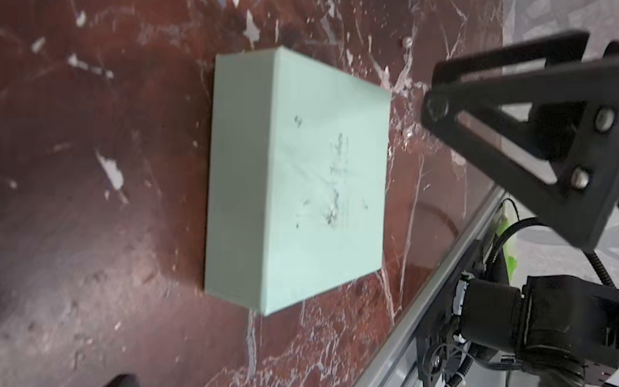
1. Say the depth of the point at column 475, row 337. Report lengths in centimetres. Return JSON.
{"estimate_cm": 41.5}
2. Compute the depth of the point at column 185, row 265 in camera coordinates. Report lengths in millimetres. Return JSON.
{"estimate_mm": 160}
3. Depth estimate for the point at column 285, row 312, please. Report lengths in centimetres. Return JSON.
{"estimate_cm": 21.4}
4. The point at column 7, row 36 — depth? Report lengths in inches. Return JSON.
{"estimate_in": 4.3}
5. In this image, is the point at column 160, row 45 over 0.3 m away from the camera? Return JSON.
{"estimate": false}
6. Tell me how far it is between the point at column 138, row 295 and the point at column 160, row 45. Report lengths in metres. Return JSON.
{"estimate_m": 0.083}
